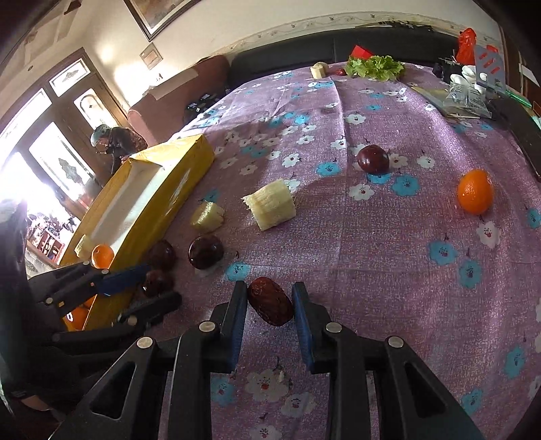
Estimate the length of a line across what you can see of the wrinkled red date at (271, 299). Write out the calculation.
Real span ≈ 1.9 cm
Endpoints: (256, 312), (283, 290)
Span in pixels = √((283 - 256)² + (312 - 290)²) = 35 px
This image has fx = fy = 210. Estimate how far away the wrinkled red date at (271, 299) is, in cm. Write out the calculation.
Distance = focal length · real span / span in pixels = 210 · 1.9 / 35 = 11.4 cm
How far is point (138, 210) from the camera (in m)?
0.269
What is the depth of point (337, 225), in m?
0.143
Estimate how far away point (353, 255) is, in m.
0.126
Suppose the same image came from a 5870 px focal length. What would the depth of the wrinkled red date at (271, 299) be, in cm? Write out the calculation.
Distance = focal length · real span / span in pixels = 5870 · 1.9 / 35 = 318.7 cm
